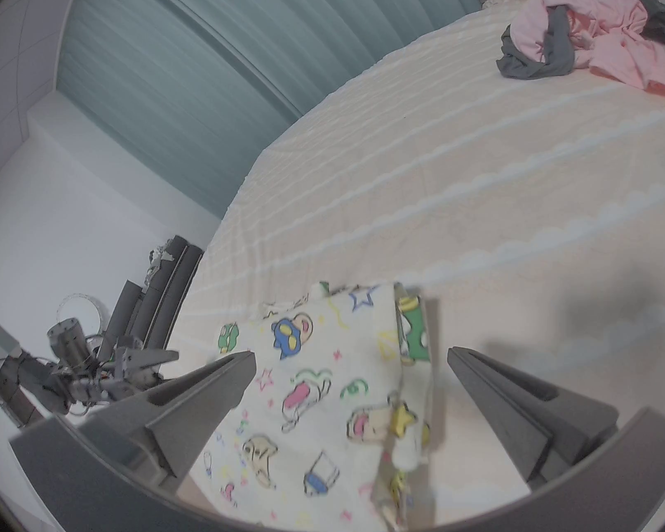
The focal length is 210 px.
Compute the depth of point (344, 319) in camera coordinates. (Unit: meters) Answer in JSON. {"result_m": 0.158}
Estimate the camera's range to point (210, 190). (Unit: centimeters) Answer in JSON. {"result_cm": 195.0}
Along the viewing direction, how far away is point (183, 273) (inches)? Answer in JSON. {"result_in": 75.5}
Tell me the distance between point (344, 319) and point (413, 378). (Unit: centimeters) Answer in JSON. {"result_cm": 6.3}
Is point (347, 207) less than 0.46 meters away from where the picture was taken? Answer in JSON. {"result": true}
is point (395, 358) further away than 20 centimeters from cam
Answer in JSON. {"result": false}
